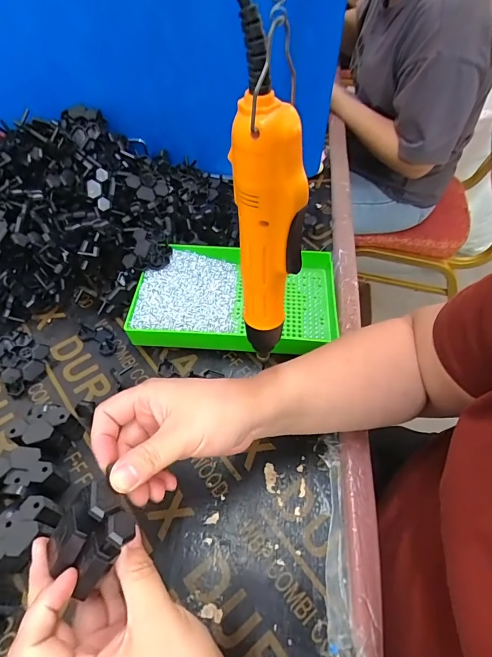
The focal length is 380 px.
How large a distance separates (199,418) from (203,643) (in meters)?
0.131

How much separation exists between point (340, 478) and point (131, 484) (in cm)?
20.8

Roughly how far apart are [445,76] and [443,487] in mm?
753

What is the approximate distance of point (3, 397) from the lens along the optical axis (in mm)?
429

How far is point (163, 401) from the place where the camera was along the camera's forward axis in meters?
0.282

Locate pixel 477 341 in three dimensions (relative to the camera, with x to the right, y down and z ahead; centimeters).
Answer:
(17.0, 1.0, 28.1)

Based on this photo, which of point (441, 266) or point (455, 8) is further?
point (441, 266)

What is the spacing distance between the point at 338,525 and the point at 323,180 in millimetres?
561

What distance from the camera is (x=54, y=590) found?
22.4 centimetres

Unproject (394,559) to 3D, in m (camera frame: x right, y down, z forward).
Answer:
(0.137, 0.213, 0.353)

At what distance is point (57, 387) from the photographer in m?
0.433

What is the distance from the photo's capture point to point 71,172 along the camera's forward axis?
1.617ft

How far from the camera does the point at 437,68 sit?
69.8cm

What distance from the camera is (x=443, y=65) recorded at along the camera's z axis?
0.694 meters

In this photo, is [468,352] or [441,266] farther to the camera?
[441,266]

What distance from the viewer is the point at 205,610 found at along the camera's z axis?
0.311 metres

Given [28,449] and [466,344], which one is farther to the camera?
[28,449]

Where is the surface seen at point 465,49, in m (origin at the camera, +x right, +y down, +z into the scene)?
(0.386, -0.490, 0.674)

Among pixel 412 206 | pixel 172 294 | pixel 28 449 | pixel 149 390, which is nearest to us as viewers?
pixel 149 390

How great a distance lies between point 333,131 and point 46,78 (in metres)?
0.526

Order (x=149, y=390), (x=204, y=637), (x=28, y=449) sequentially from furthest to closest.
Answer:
(x=28, y=449) → (x=149, y=390) → (x=204, y=637)

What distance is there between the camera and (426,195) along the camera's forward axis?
0.969m

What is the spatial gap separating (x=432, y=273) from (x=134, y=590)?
42.63 inches
